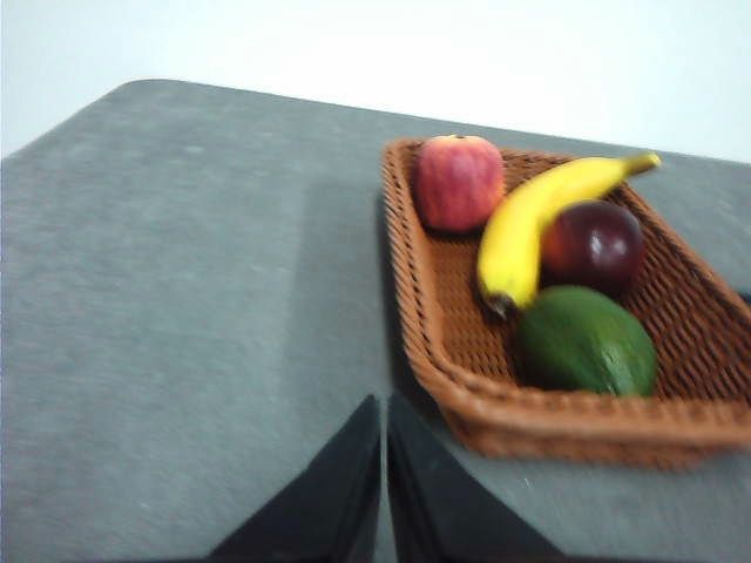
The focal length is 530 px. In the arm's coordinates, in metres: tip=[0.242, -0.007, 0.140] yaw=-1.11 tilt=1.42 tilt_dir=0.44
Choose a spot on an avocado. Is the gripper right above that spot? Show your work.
Avocado: pixel (580, 340)
Where the gripper would land: below the picture
Offset right in the picture: about 0.099 m
Offset up in the picture: about 0.115 m
Picture right, in the arm's axes = (cos(yaw), sin(yaw)) = (cos(-1.11), sin(-1.11)) = (0.445, -0.896)
Picture up, in the arm's axes = (-sin(yaw), cos(yaw)) = (0.896, 0.445)
Move = offset right * picture right + offset up * picture up = 0.099 * (0.445, -0.896) + 0.115 * (0.896, 0.445) = (0.147, -0.038) m
Goal = tip + move = (0.242, -0.007) + (0.147, -0.038) = (0.389, -0.045) m
Distance to move = sqrt(0.147^2 + (-0.038)^2) = 0.152 m
Lined up (within 0.02 m)? 0.152 >= 0.02, so no
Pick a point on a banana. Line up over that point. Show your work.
Banana: pixel (509, 245)
Where the gripper would land: below the picture
Offset right in the picture: about 0.088 m
Offset up in the picture: about 0.220 m
Picture right, in the arm's axes = (cos(yaw), sin(yaw)) = (cos(-1.11), sin(-1.11)) = (0.445, -0.896)
Picture up, in the arm's axes = (-sin(yaw), cos(yaw)) = (0.896, 0.445)
Move = offset right * picture right + offset up * picture up = 0.088 * (0.445, -0.896) + 0.220 * (0.896, 0.445) = (0.236, 0.019) m
Goal = tip + move = (0.242, -0.007) + (0.236, 0.019) = (0.478, 0.012) m
Distance to move = sqrt(0.236^2 + 0.019^2) = 0.237 m
Lined up already (within 0.02 m)? 0.237 >= 0.02, so no
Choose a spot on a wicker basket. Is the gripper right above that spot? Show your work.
Wicker basket: pixel (697, 321)
Where the gripper would land: below the picture
Offset right in the picture: about 0.190 m
Offset up in the picture: about 0.166 m
Picture right, in the arm's axes = (cos(yaw), sin(yaw)) = (cos(-1.11), sin(-1.11)) = (0.445, -0.896)
Picture up, in the arm's axes = (-sin(yaw), cos(yaw)) = (0.896, 0.445)
Move = offset right * picture right + offset up * picture up = 0.190 * (0.445, -0.896) + 0.166 * (0.896, 0.445) = (0.233, -0.096) m
Goal = tip + move = (0.242, -0.007) + (0.233, -0.096) = (0.475, -0.103) m
Distance to move = sqrt(0.233^2 + (-0.096)^2) = 0.252 m
Lined up (within 0.02 m)? 0.252 >= 0.02, so no
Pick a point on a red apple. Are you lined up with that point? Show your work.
Red apple: pixel (460, 173)
Where the gripper would land: below the picture
Offset right in the picture: about 0.057 m
Offset up in the picture: about 0.277 m
Picture right, in the arm's axes = (cos(yaw), sin(yaw)) = (cos(-1.11), sin(-1.11)) = (0.445, -0.896)
Picture up, in the arm's axes = (-sin(yaw), cos(yaw)) = (0.896, 0.445)
Move = offset right * picture right + offset up * picture up = 0.057 * (0.445, -0.896) + 0.277 * (0.896, 0.445) = (0.274, 0.072) m
Goal = tip + move = (0.242, -0.007) + (0.274, 0.072) = (0.516, 0.065) m
Distance to move = sqrt(0.274^2 + 0.072^2) = 0.283 m
Lined up (within 0.02 m)? 0.283 >= 0.02, so no
